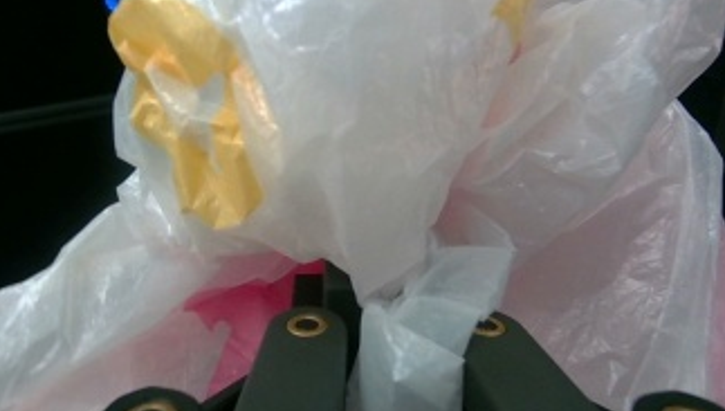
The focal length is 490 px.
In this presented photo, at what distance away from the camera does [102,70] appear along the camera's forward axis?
42.66 inches

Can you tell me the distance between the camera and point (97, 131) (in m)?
1.086

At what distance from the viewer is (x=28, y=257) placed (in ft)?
3.708

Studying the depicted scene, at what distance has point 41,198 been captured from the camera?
3.586 ft

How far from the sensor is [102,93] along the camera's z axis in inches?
43.18

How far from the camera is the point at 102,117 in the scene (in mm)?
1079

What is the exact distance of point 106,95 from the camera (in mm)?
1100

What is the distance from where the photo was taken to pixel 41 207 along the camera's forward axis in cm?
110.1
